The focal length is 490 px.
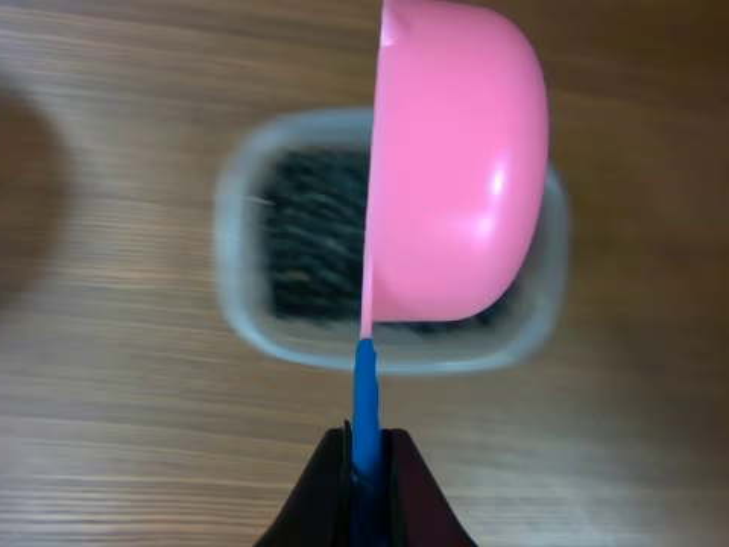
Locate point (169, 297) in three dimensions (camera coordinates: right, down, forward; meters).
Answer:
(-0.116, 0.014, 0.294)

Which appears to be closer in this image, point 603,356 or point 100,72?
point 100,72

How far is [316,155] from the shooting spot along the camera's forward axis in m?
0.24

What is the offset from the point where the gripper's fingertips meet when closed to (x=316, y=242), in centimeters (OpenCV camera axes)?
(-2.4, -5.0, 14.9)

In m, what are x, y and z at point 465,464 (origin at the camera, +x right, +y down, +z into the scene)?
(0.067, 0.126, 0.323)

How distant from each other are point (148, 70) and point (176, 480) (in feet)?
0.81

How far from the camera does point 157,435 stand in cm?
30.3

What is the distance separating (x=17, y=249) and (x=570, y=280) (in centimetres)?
33.6

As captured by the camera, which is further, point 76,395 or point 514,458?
point 514,458

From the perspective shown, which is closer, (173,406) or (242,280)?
(242,280)

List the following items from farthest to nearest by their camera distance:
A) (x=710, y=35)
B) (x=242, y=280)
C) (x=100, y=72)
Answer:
(x=710, y=35) → (x=100, y=72) → (x=242, y=280)

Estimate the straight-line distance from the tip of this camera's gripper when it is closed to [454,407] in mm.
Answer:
237

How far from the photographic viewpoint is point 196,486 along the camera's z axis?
0.31 m

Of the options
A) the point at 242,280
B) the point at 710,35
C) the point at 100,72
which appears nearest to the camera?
the point at 242,280

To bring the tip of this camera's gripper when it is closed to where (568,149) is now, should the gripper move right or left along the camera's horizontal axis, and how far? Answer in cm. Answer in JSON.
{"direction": "right", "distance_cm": 12.8}

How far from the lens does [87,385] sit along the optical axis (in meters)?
0.30

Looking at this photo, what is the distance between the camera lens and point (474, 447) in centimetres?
32.2

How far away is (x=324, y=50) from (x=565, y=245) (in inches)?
7.53

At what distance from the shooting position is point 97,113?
280 mm

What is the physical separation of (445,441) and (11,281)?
28.1 centimetres

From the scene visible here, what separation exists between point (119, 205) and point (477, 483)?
0.28 meters

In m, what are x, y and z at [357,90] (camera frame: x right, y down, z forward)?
(-0.004, -0.109, 0.292)

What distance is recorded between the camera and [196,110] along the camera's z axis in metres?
0.28

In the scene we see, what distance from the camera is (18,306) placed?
28.7cm

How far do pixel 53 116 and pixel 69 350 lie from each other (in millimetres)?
136

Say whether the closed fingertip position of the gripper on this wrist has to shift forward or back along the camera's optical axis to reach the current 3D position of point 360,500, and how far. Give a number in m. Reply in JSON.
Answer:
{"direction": "back", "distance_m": 0.020}

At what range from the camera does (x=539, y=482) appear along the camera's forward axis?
329 mm
